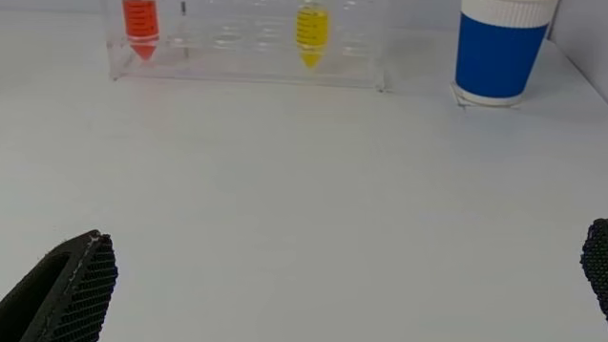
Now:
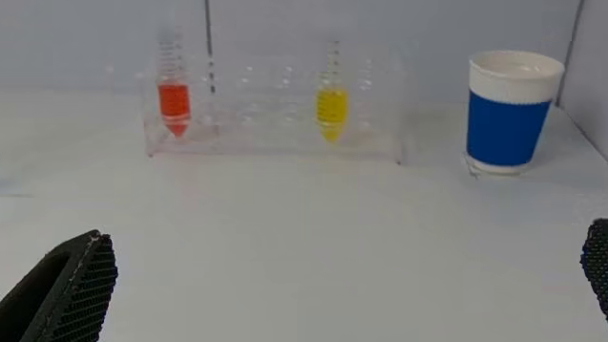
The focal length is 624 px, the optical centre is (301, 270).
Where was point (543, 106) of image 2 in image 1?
[539, 31]
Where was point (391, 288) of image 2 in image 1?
[374, 223]
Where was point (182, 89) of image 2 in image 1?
[150, 5]
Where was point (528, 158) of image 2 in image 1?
[520, 90]
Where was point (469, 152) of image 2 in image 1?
[457, 82]
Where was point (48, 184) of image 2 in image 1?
[0, 108]
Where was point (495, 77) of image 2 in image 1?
out of view
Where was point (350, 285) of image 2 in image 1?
[330, 219]
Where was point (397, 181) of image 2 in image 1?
[381, 111]
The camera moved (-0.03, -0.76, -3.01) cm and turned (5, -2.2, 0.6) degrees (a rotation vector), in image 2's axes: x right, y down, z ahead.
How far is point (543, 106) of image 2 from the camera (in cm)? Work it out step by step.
Match in image 1: (539, 31)
Lens distortion: small
With the camera's turn undone = (539, 31) rotated by (-5, 2.2, -0.6) degrees = (557, 86)
Shift in y = 86 - 106 = -20 px
Pixels from centre = 86 - 270 = -184 px
Depth = (focal length · move down - pixels from centre · move ahead) / shift = (624 · (-0.76) - (-184) · (-3.01)) / (-20) = (-474.24 - 553.84) / (-20) = -1028.08 / (-20) = 51.4 cm
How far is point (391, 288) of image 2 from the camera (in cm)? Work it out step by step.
Match in image 1: (374, 223)
Lens distortion: small
With the camera's turn undone = (374, 223) rotated by (-5, 2.2, -0.6) degrees = (398, 277)
Shift in y = 277 - 288 = -11 px
Pixels from centre = 277 - 270 = 7 px
Depth = (focal length · move down - pixels from centre · move ahead) / shift = (624 · (-0.76) - 7 · (-3.01)) / (-11) = (-474.24 - (-21.07)) / (-11) = -453.17 / (-11) = 41.2 cm
